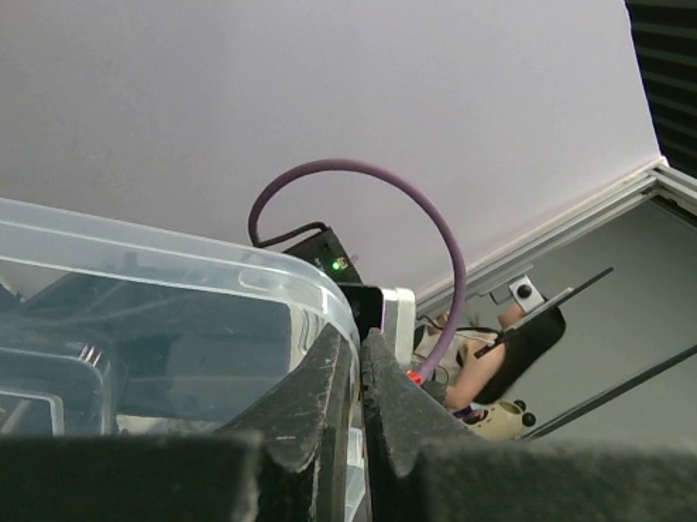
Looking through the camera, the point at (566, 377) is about 3.345 m away.
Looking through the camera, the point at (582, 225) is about 0.992 m away.
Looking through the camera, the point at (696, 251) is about 3.695 m away.
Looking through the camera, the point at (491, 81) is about 0.813 m away.
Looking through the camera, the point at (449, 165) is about 0.860 m away.
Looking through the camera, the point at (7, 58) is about 0.696 m away.
